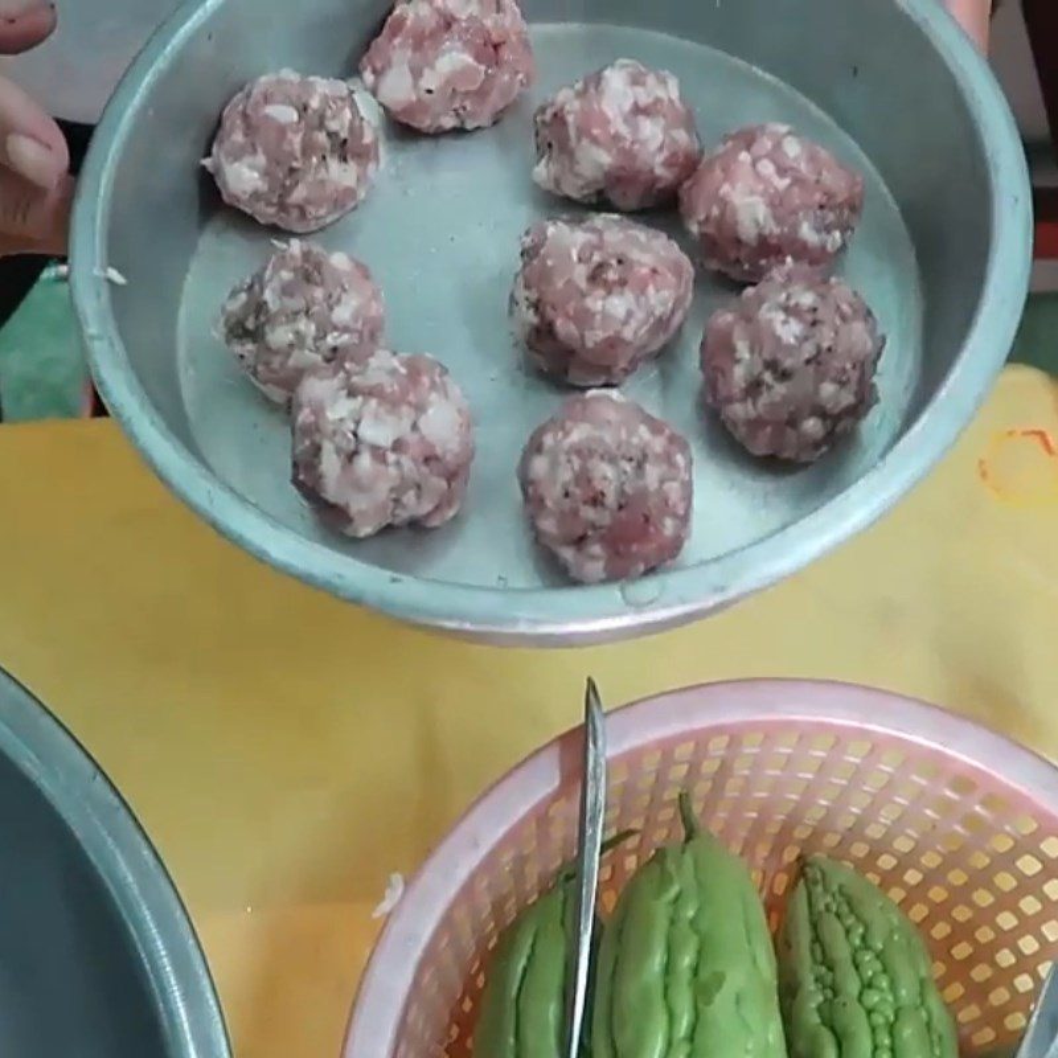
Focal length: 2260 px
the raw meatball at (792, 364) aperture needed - 4.4 cm
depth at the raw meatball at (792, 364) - 53.6 cm
